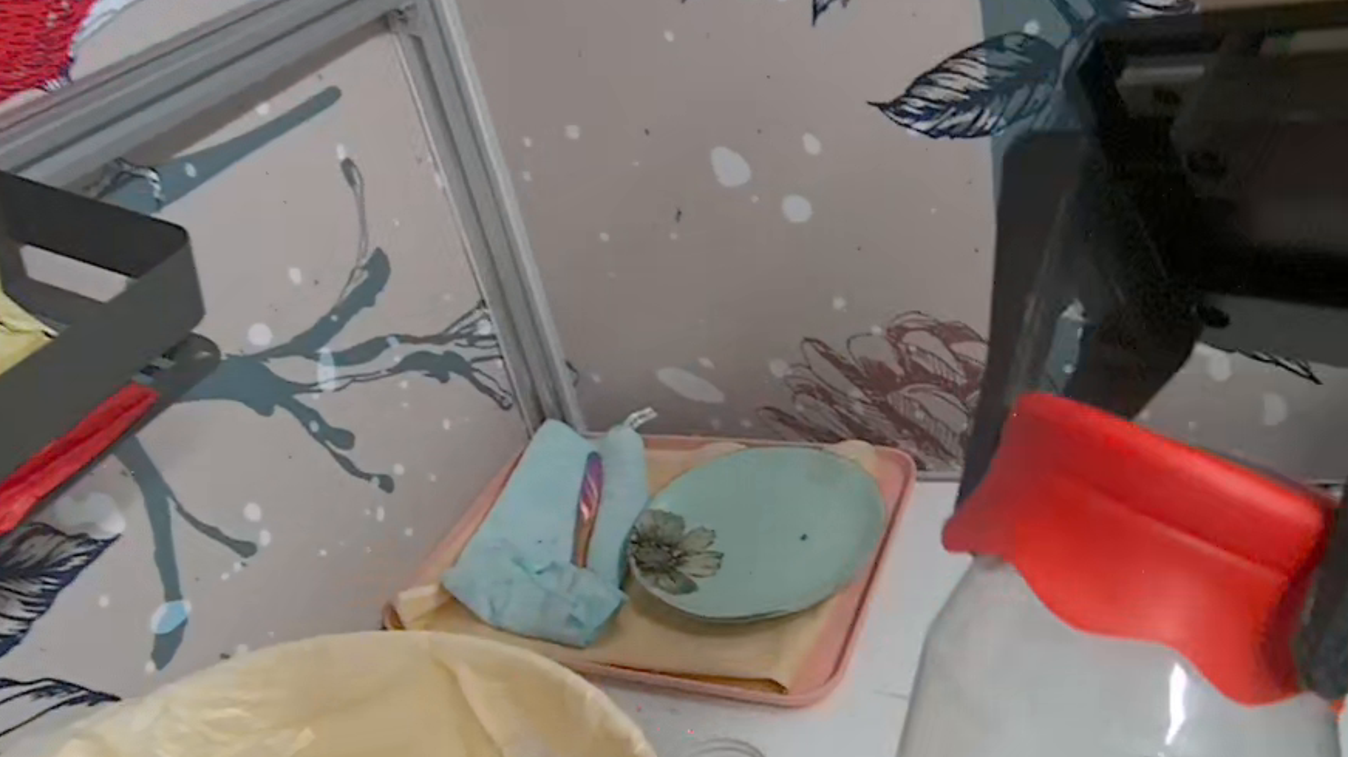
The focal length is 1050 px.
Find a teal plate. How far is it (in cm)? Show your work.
Location: (762, 530)
Edges: (629, 554), (885, 514)
Size in the image = √((885 - 629)² + (554 - 514)²) = 259 px
Real size ≈ 19.8 cm
Depth = focal length × real size / size in the image = 1050 × 19.8 / 259 = 80.3 cm
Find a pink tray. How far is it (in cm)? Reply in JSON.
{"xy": [824, 672], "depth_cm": 69.4}
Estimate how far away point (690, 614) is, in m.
0.739
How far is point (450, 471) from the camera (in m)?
0.900
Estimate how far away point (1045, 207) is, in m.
0.205
